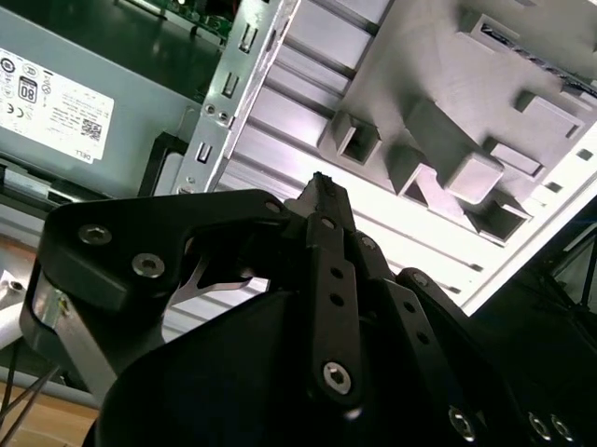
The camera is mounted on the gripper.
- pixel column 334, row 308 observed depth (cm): 8
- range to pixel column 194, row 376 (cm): 6
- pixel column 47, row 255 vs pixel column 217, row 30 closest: pixel column 47, row 255
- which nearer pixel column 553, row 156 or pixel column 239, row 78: pixel column 239, row 78
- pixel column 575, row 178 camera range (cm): 37
